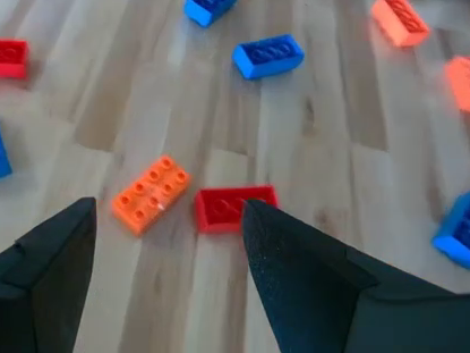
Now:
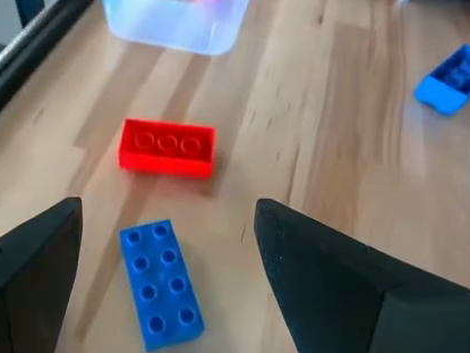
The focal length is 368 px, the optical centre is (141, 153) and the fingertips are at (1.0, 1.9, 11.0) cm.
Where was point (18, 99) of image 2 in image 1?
out of view
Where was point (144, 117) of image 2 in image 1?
out of view
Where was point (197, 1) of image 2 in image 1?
out of view
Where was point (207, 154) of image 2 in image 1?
[21, 59]
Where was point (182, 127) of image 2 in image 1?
[4, 42]
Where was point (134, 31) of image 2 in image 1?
out of view
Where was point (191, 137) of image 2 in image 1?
[10, 48]
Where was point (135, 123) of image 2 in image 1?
out of view
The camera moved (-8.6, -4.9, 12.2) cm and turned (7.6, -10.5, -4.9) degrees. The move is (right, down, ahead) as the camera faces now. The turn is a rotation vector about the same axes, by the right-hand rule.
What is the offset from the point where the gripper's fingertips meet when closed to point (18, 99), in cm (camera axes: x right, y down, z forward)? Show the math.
Same point in image 1: out of view, so can't triangulate
Estimated depth ≈ 30.6 cm
Right of the camera = (x − centre x) × depth / focal length = (18 − 141) × 30.6 / 368 = -10.2 cm
Down from the camera = (y − centre y) × depth / focal length = (99 − 153) × 30.6 / 368 = -4.5 cm
From the fingertips = (right, down, depth) − fingertips = (-10.2, -4.5, 30.6) − (1.0, 1.9, 11.0) = (-11.2, -6.4, 19.6) cm
Is that point where the fingertips would close? no
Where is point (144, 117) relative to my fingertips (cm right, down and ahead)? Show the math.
Same point in image 1: out of view, so can't triangulate
Estimated depth ≈ 29.3 cm
Right of the camera = (x − centre x) × depth / focal length = (144 − 141) × 29.3 / 368 = 0.2 cm
Down from the camera = (y − centre y) × depth / focal length = (117 − 153) × 29.3 / 368 = -2.9 cm
From the fingertips = (right, down, depth) − fingertips = (0.2, -2.9, 29.3) − (1.0, 1.9, 11.0) = (-0.8, -4.8, 18.3) cm
Is that point where the fingertips would close? no
